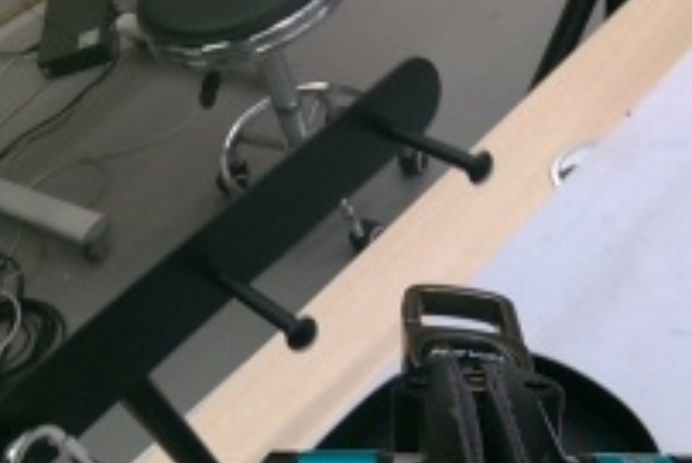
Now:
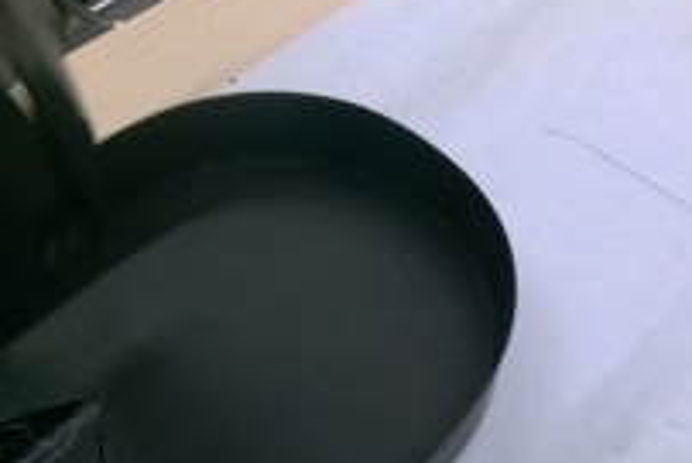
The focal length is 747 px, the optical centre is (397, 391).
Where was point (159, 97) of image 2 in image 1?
[369, 342]
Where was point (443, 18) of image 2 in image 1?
[576, 247]
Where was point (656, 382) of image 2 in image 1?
out of view
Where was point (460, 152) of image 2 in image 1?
[607, 362]
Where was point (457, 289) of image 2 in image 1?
out of view
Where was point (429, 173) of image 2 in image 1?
[588, 393]
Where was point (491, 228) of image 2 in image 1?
[643, 434]
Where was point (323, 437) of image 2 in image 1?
out of view
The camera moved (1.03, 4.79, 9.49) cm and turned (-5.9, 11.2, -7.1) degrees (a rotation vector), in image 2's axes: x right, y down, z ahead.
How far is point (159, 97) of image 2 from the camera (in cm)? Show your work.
In image 1: (369, 342)
Lens distortion: small
Without the rotation = (369, 342) rotated by (5.9, -11.2, 7.1) degrees = (230, 249)
Parallax in y = 249 - 97 = 152 px
Pixels from centre = 249 - 391 = -142 px
Depth = (focal length * move down - pixels from centre * move ahead) / parallax = (747 * 4.79 - (-142) * 9.49) / 152 = (3578.13 - (-1347.58)) / 152 = 4925.71 / 152 = 32.4 cm
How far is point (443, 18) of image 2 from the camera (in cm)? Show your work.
In image 1: (576, 247)
Lens distortion: small
Without the rotation = (576, 247) rotated by (5.9, -11.2, 7.1) degrees = (450, 185)
Parallax in y = 185 - 18 = 167 px
Pixels from centre = 185 - 391 = -206 px
Depth = (focal length * move down - pixels from centre * move ahead) / parallax = (747 * 4.79 - (-206) * 9.49) / 167 = (3578.13 - (-1954.94)) / 167 = 5533.07 / 167 = 33.1 cm
